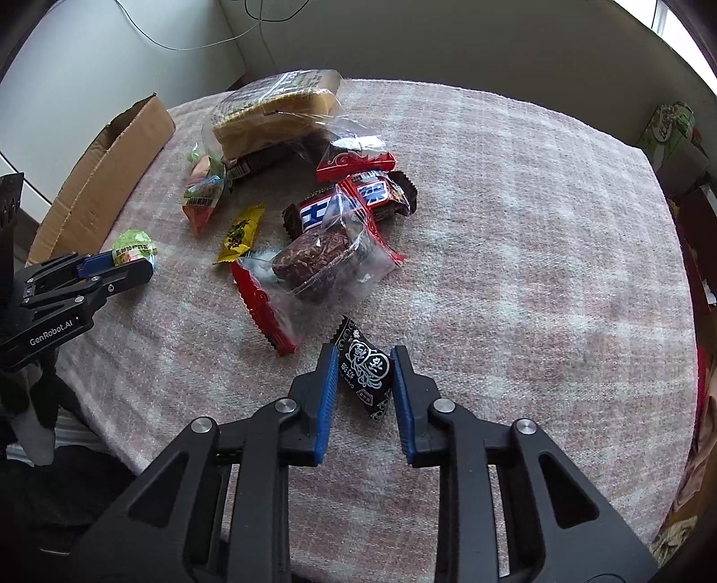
Measured in 3D, the distance from the spot at pixel (562, 364) to the spot at pixel (444, 352) is 6.8 centimeters.
The distance between the lens and the spot at pixel (444, 352) is 12.7 centimeters.
Straight-line distance, the spot at pixel (489, 440) to the spot at pixel (464, 361): 6.4 centimeters.
